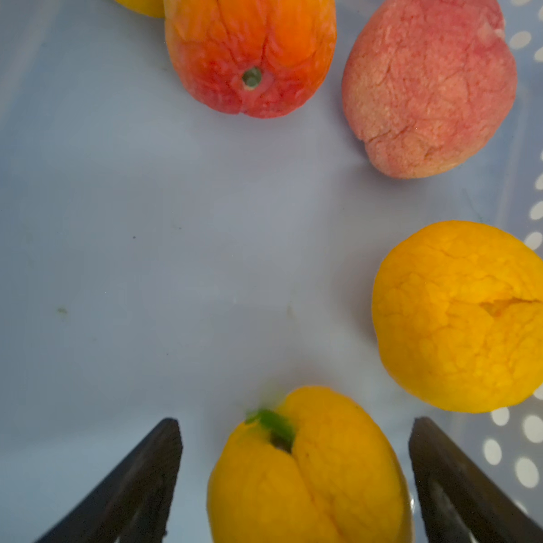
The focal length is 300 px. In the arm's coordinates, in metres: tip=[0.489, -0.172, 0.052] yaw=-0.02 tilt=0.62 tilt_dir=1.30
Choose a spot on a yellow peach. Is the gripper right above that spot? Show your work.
Yellow peach: at (308, 474)
Where the gripper would land: (297, 436)
Offset right in the picture: about 0.000 m
Offset up in the picture: about -0.003 m
Picture right, in the arm's axes = (cos(yaw), sin(yaw)) = (cos(-0.02), sin(-0.02)) = (1.000, -0.020)
Picture up, in the arm's axes = (-sin(yaw), cos(yaw)) = (0.020, 1.000)
Move = offset right * picture right + offset up * picture up = 0.000 * (1.000, -0.020) + (-0.003) * (0.020, 1.000) = (0.000, -0.003) m
Target = tip + move = (0.489, -0.172) + (0.000, -0.003) = (0.489, -0.175) m
Distance to move = sqrt(0.000^2 + (-0.003)^2) = 0.003 m
Lined up (within 0.02 m)? 0.003 < 0.02, so yes
